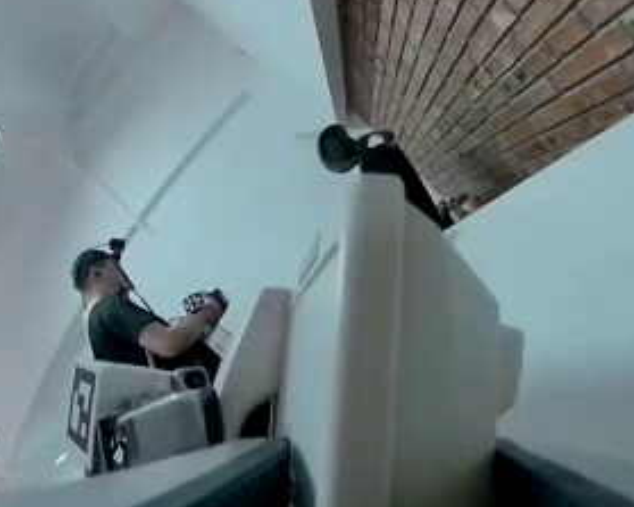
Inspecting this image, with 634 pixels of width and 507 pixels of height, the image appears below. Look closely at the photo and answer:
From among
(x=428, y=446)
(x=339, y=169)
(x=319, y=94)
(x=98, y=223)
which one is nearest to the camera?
(x=428, y=446)

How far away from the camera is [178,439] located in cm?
12.3

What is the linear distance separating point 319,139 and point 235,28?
4.549 ft

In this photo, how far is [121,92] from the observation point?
2492mm

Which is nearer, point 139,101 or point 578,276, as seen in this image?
point 578,276

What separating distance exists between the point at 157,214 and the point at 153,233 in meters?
0.138

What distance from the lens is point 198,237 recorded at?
2487 millimetres

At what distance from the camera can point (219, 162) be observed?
243.0 centimetres

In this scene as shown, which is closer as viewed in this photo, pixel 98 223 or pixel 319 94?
pixel 319 94

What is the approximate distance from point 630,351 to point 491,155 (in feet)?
3.583

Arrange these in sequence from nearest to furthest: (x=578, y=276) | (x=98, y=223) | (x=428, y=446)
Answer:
(x=428, y=446), (x=578, y=276), (x=98, y=223)

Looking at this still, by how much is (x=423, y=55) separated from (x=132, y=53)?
253.9 cm

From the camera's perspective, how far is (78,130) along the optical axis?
2.555m

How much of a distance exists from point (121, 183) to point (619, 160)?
115.59 inches

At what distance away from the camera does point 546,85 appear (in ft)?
1.959

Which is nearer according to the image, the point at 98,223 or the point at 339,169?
the point at 339,169

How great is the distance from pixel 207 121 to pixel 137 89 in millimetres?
683

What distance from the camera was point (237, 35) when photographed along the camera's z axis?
2046 millimetres

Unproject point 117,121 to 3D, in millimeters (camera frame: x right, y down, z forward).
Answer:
(-1566, -1014, 2510)

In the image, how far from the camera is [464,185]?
1529 millimetres

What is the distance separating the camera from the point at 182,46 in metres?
2.416

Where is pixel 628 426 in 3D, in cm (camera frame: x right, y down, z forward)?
(15.4, 8.8, 11.7)

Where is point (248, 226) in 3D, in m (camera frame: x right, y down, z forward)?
(-0.476, -0.190, 2.427)
